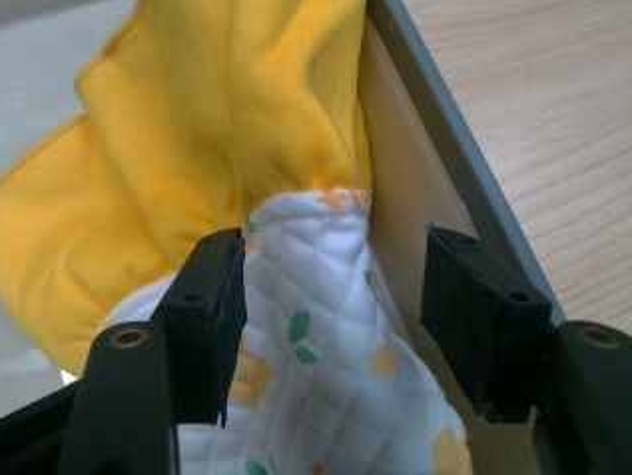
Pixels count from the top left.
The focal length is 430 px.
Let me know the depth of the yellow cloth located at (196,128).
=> 4.8 in
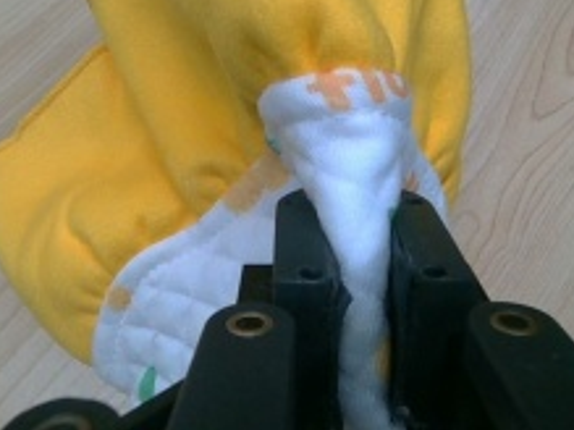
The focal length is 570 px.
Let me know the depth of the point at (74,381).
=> 8.3 in
